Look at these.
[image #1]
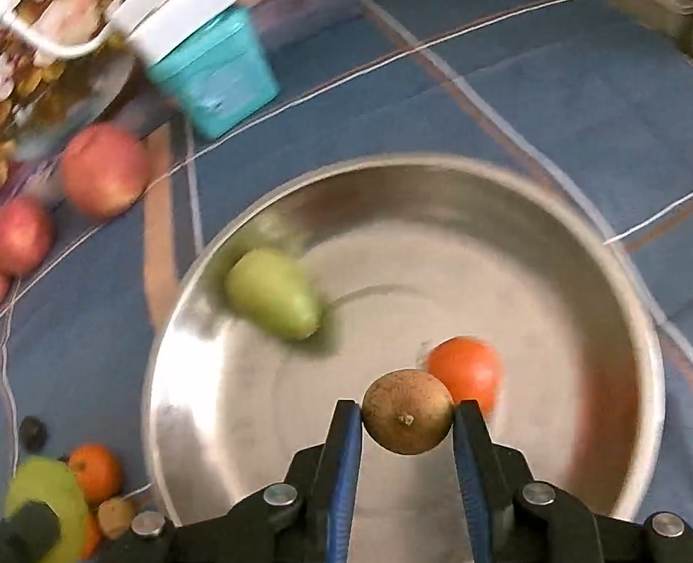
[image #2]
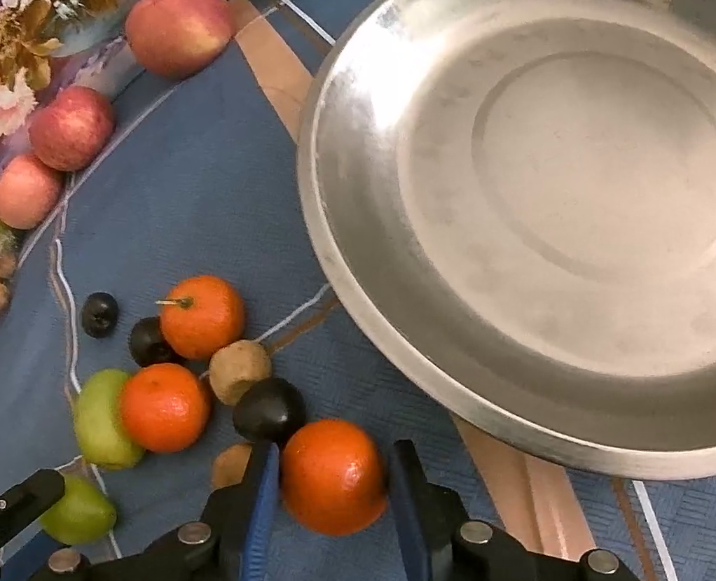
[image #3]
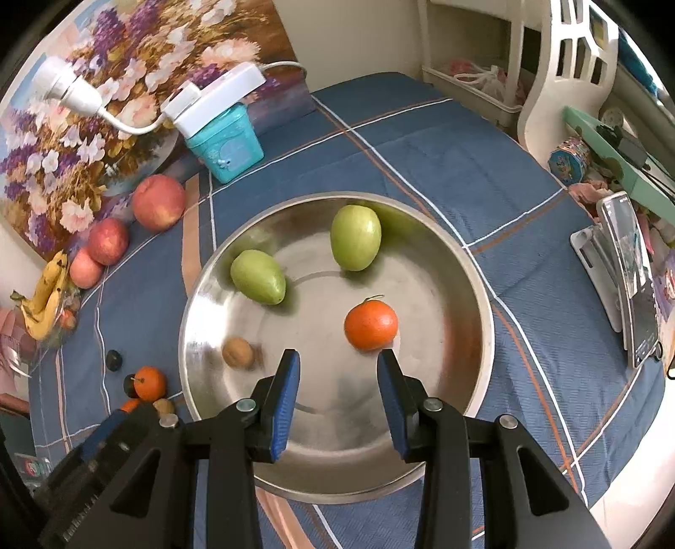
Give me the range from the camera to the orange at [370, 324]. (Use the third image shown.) About 15.4 cm.
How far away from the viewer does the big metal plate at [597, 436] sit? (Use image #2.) 8.9 cm or so.
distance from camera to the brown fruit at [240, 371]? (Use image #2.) I'd say 15.0 cm.
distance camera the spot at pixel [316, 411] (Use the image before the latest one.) 15.0 cm or so.
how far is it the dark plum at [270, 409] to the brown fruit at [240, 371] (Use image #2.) My estimate is 2.0 cm.
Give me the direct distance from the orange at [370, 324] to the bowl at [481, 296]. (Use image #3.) My estimate is 7.4 cm.
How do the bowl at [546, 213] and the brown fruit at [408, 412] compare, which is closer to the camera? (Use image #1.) The brown fruit is closest.
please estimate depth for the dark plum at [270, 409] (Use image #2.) 13.9 cm.
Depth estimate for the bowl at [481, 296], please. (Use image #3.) 14.6 cm from the camera.
